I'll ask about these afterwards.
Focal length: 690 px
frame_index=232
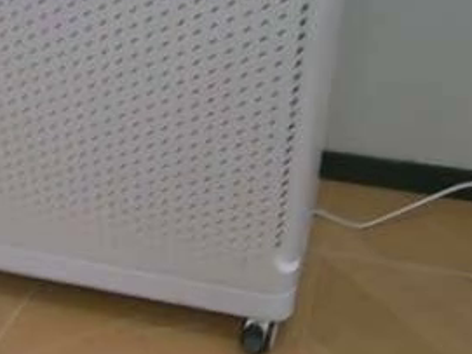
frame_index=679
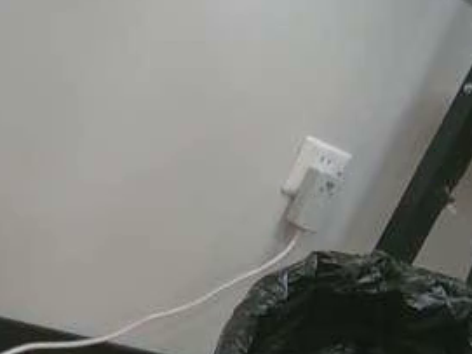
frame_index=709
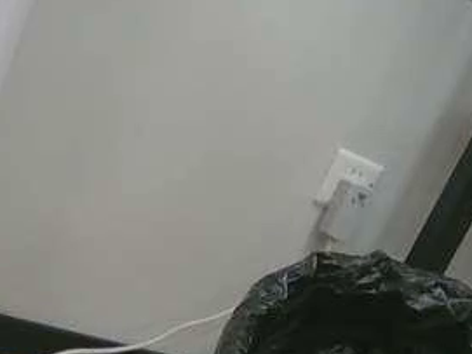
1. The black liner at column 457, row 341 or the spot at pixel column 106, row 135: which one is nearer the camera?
The black liner at column 457, row 341
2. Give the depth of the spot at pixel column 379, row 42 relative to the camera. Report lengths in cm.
97.2 cm
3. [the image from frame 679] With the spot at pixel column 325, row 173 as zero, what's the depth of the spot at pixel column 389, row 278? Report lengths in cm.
-69.5 cm
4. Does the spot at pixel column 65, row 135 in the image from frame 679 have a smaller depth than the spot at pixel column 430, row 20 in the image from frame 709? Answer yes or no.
Yes
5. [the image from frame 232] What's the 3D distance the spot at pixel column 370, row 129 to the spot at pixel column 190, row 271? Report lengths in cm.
53.6 cm
